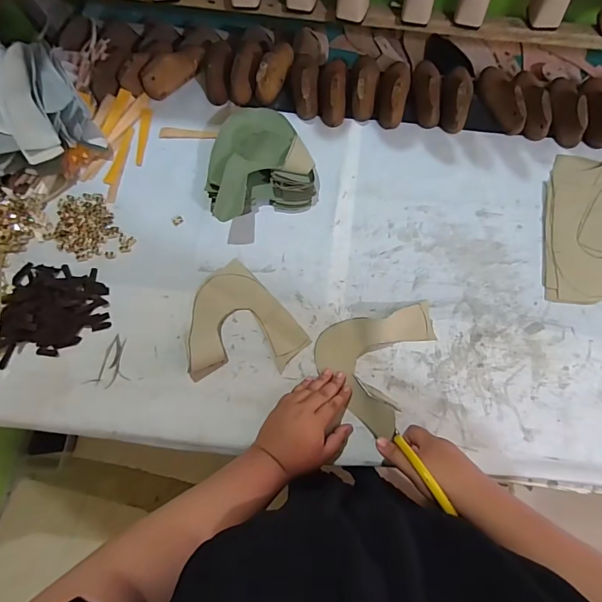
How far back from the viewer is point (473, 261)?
614 mm

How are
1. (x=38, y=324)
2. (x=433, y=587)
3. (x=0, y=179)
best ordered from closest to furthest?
1. (x=433, y=587)
2. (x=38, y=324)
3. (x=0, y=179)

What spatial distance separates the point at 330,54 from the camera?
36.00 inches

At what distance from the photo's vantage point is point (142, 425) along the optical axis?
592 millimetres

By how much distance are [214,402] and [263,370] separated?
3.22 inches

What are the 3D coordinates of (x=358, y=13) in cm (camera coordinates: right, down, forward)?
(9.1, -45.3, 60.4)

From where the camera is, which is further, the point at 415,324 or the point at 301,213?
the point at 301,213

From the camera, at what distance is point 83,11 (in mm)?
1000

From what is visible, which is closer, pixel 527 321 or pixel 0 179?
pixel 527 321

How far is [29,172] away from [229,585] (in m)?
0.701

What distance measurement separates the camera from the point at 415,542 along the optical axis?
0.907 feet

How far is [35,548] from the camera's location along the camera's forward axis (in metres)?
1.304

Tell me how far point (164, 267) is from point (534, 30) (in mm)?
705

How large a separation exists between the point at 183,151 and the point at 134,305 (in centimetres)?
29.0

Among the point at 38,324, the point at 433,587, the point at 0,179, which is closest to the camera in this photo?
the point at 433,587

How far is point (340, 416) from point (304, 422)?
75 mm

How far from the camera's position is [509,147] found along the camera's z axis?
668mm

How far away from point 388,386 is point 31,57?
0.752m

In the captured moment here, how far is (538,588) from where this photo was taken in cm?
23.0

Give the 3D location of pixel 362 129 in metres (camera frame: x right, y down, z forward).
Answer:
(0.111, -0.306, 0.693)

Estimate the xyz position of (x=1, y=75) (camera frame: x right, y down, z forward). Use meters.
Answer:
(-0.449, -0.341, 0.615)

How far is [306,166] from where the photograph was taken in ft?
2.055
